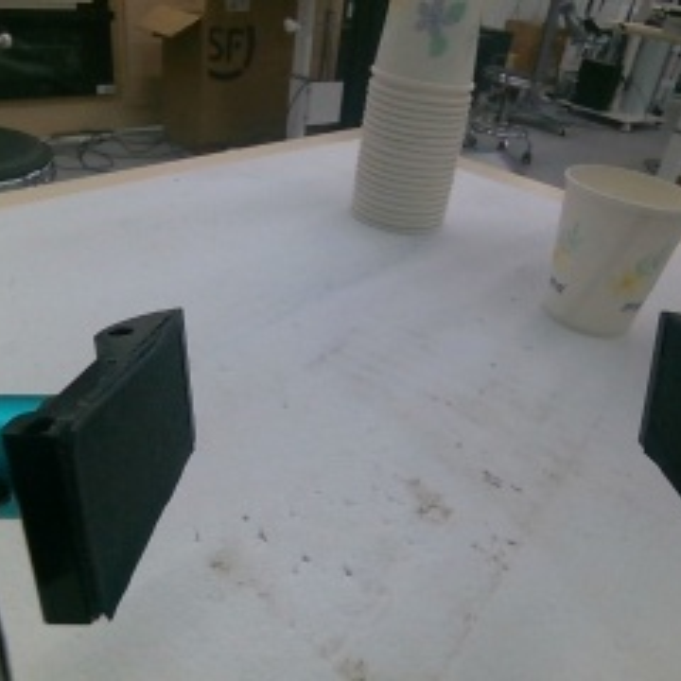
The depth of the cardboard box at pixel (228, 43) relative to the cup, from the camera's perspective: farther.
Toward the cup, the cardboard box at pixel (228, 43) must move in the image in this vertical direction: down.
Moving the cup over to the cardboard box at pixel (228, 43) requires a horizontal shift in the frame to the left.
